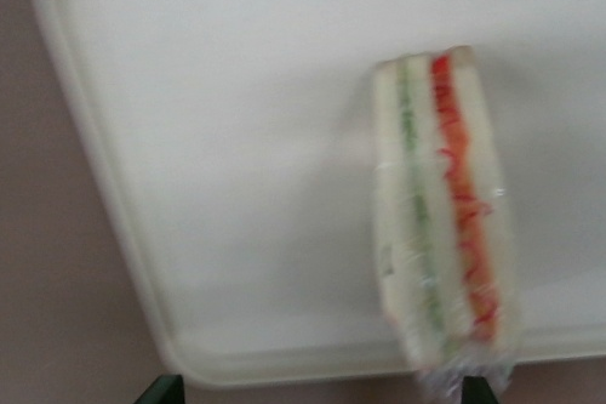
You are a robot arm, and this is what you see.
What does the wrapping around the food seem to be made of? It seems to be made of thin, clear plastic.
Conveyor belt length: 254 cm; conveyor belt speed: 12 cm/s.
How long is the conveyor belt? The conveyor belt is 254 cm long.
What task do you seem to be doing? Picking up or placing a wrapped sandwich.
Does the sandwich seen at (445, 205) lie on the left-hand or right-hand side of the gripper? right
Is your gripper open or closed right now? It's open.
